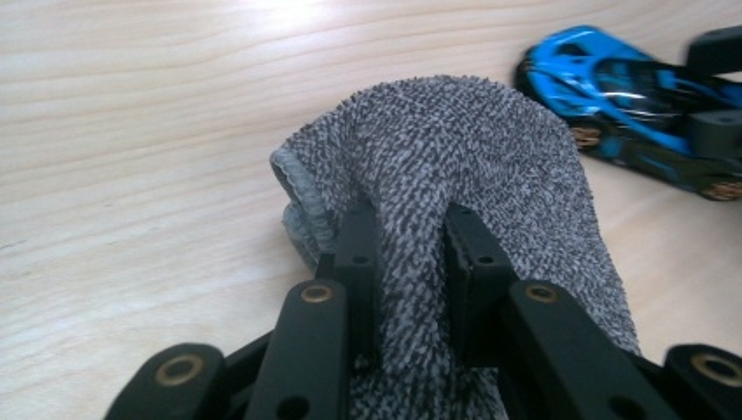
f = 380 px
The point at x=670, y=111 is 3.0cm above the work surface.
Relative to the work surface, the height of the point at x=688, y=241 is 0.0cm.
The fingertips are 3.7cm off the work surface.
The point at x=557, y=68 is 2.0cm above the work surface.
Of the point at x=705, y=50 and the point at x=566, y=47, the point at x=705, y=50 is higher.
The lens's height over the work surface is 13.9cm.
